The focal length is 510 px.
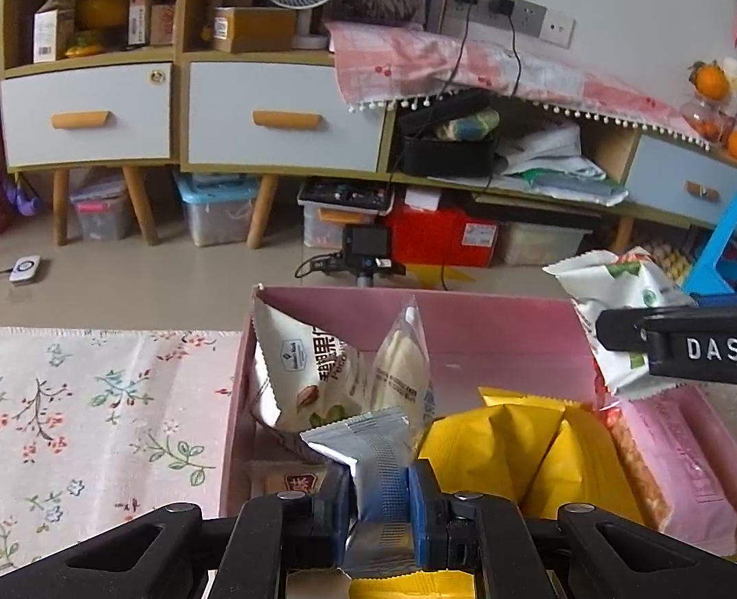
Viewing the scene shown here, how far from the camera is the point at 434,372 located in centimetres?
30.4

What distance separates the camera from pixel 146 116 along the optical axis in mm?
841

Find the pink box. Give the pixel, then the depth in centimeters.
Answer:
(528,322), 31.5 centimeters

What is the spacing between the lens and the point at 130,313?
33.03 inches

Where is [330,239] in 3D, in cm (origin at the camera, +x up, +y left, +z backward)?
(12.5, 8.0, -106.9)

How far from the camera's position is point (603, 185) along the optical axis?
100.9cm

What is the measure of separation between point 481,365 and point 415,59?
74.0 cm

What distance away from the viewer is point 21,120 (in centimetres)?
78.9

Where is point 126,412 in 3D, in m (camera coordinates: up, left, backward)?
(-0.058, 0.131, -0.250)

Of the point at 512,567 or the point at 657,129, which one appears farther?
the point at 657,129

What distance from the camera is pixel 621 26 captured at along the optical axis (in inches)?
42.47

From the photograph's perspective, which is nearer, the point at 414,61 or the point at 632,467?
the point at 632,467

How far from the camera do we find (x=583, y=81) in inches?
37.76

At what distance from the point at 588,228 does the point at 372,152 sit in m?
0.540

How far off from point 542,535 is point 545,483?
0.121m

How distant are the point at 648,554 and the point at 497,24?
1.234 m

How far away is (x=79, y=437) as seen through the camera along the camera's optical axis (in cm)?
23.1

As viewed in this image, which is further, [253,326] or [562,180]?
[562,180]
